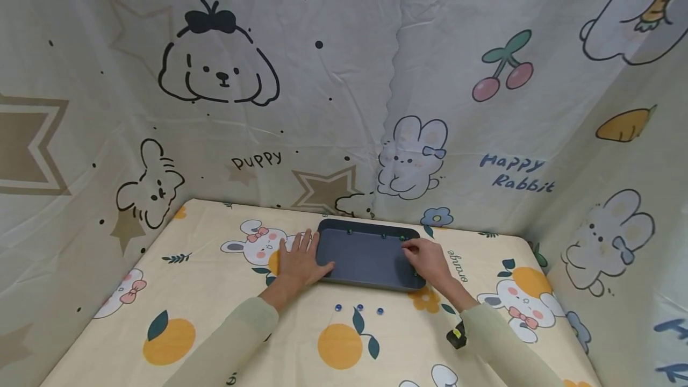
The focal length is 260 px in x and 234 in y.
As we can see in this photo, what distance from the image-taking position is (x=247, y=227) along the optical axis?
0.714 metres

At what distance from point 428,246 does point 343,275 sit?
21.5 cm

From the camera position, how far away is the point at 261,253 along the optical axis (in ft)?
2.161

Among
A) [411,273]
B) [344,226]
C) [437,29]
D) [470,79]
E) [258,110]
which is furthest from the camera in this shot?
[344,226]

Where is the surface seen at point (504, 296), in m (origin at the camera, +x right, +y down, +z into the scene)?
(0.379, 0.271, 0.627)

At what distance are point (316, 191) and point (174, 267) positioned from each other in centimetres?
39.0

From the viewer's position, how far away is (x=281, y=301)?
0.460 metres

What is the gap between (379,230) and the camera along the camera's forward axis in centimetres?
72.5

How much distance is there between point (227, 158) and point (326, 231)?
0.333 metres

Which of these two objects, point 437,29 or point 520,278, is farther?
point 520,278

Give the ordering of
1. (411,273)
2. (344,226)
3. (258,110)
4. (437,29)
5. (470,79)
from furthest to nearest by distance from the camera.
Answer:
(344,226) > (411,273) > (258,110) > (470,79) > (437,29)

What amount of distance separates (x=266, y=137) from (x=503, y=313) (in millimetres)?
700

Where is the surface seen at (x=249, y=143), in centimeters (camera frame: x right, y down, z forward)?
(-22.6, -13.6, 63.2)

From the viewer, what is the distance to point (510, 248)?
74.1 cm

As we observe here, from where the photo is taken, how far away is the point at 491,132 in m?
0.579

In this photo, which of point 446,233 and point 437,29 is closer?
point 437,29

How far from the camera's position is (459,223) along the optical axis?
0.772 meters

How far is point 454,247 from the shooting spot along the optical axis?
2.408 ft

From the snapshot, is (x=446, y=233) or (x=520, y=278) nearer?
(x=520, y=278)

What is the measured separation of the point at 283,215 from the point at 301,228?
0.265 feet

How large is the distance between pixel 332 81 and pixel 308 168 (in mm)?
237

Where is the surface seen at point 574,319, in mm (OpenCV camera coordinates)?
(500, 303, 576)

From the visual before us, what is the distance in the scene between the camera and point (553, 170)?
63.6cm
